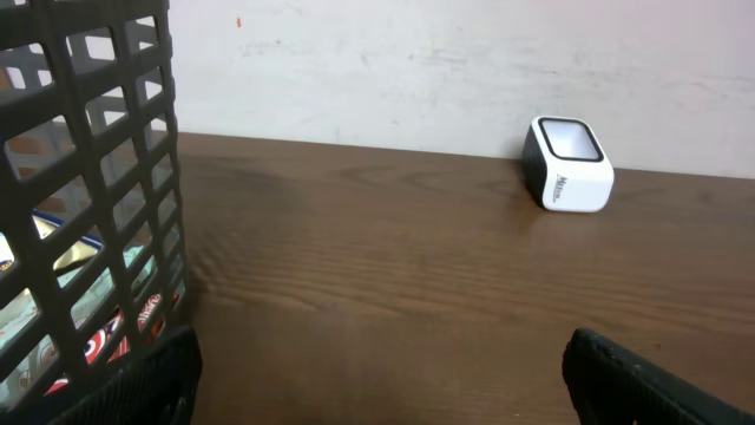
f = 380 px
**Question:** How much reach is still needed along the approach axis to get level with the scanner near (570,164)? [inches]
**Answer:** About 14.3 inches.

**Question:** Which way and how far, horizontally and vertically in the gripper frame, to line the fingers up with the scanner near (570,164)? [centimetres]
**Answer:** Go 22.5 centimetres to the right and 7.6 centimetres down.

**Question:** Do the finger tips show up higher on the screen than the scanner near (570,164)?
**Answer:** No.

